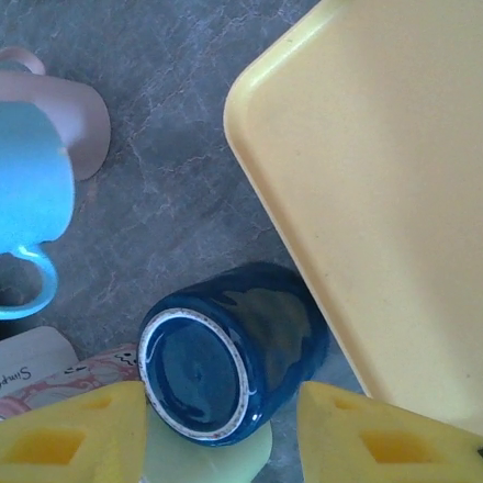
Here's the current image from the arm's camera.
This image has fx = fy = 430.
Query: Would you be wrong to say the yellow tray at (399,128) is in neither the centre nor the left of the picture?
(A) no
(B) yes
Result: A
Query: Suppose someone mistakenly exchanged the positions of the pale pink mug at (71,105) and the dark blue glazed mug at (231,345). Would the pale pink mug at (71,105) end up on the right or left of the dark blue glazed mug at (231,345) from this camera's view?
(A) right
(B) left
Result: A
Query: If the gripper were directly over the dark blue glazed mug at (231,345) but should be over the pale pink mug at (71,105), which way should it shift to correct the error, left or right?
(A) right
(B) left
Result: B
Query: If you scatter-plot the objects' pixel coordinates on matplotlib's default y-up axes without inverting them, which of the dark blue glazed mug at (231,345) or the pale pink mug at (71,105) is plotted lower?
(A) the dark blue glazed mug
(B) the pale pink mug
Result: B
